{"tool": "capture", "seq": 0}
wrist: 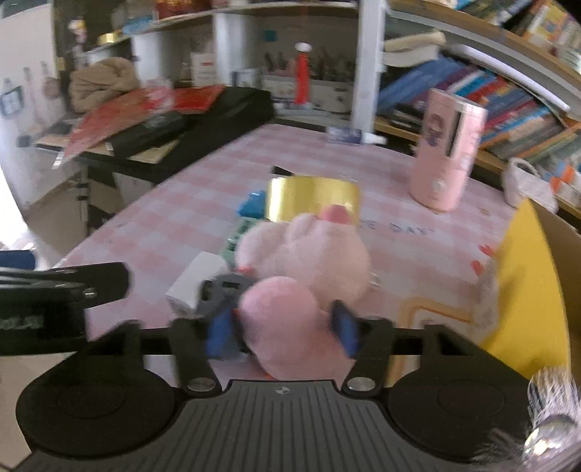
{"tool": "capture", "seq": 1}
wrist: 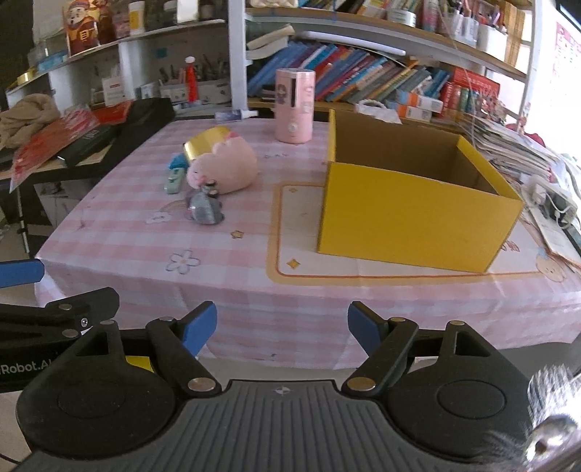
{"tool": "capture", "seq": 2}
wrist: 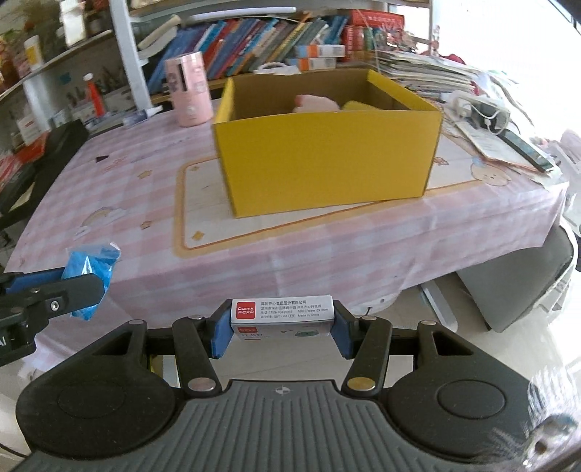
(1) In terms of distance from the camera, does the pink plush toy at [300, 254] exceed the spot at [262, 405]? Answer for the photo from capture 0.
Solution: Yes.
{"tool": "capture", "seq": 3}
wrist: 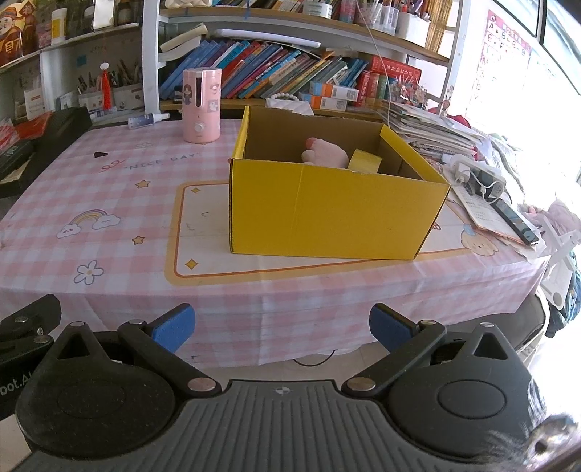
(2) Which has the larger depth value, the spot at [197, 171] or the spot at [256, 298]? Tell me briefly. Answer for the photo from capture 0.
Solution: The spot at [197, 171], I'd say.
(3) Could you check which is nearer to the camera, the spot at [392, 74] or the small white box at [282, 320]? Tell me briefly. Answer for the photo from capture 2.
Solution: The small white box at [282, 320], it seems.
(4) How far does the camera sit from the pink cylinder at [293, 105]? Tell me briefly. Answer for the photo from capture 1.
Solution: Close to 20.1 in.
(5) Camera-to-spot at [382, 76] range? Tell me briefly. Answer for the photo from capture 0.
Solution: The depth is 19.7 in.
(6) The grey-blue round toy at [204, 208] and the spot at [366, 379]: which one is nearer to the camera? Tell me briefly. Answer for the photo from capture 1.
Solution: Pretty sure it's the spot at [366, 379].
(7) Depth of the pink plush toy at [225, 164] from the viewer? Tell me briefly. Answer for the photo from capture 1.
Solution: The pink plush toy at [225, 164] sits about 14.6 in away.
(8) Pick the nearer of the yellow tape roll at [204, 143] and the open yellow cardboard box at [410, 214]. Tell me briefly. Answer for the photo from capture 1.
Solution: I'd say the open yellow cardboard box.
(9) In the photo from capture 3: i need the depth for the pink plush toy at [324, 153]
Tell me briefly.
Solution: Approximately 15.3 in.
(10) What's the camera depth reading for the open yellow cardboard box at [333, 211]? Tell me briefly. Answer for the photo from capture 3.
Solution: Somewhere near 10.9 in.
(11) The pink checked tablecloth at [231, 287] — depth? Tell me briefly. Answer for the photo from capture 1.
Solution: Depth: 11.1 in.
